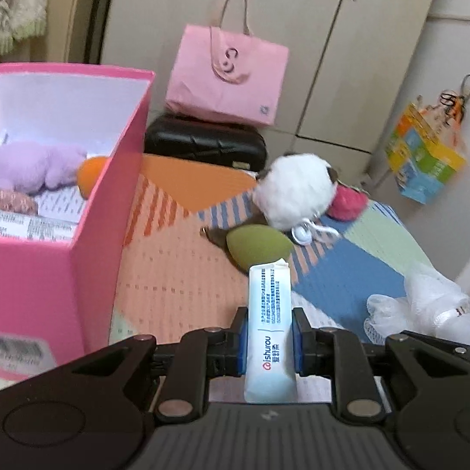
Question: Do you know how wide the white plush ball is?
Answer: 7.7cm

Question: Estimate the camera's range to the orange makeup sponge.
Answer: 25.5cm

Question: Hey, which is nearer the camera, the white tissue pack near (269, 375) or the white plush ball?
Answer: The white tissue pack

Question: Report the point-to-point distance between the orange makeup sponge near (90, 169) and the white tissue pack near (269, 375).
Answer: 24.2cm

